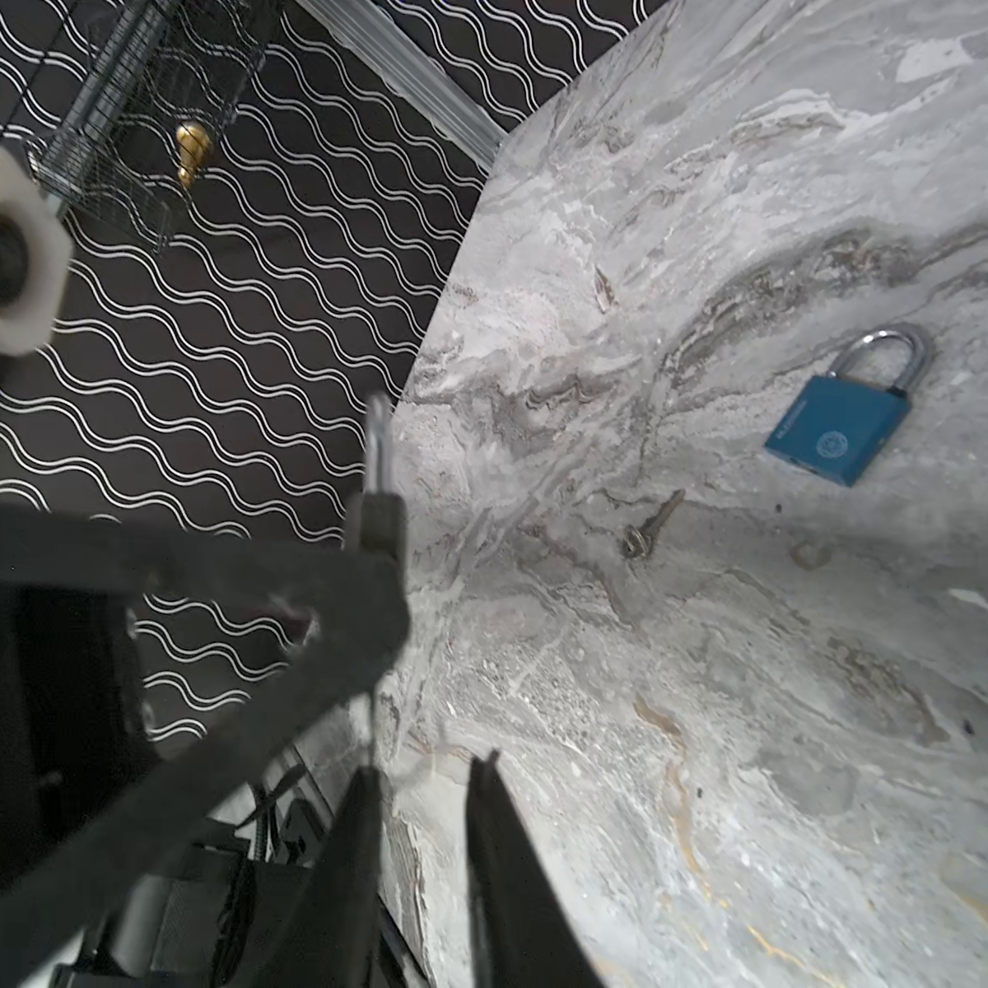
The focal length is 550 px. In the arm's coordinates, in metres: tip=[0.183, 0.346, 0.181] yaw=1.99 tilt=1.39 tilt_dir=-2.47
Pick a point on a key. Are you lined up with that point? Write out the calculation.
Key: pixel (371, 735)
Where the gripper would land if lowered vertically: (417, 795)
Gap right in the image ≈ -0.281 m
Gap up in the image ≈ 0.142 m
Image right, in the arm's axes = (cos(yaw), sin(yaw)) = (cos(1.99), sin(1.99)) = (-0.407, 0.913)
Image up, in the arm's axes = (-sin(yaw), cos(yaw)) = (-0.913, -0.407)
Move = gap right × image right + gap up × image up = -0.281 × (-0.407, 0.913) + 0.142 × (-0.913, -0.407) = (-0.015, -0.314) m
Goal = tip + move = (0.183, 0.346) + (-0.015, -0.314) = (0.168, 0.032) m
Length of the move = √((-0.015)² + (-0.314)²) = 0.314 m
Lined up (within 0.02 m)? 0.314 ≥ 0.02, so no
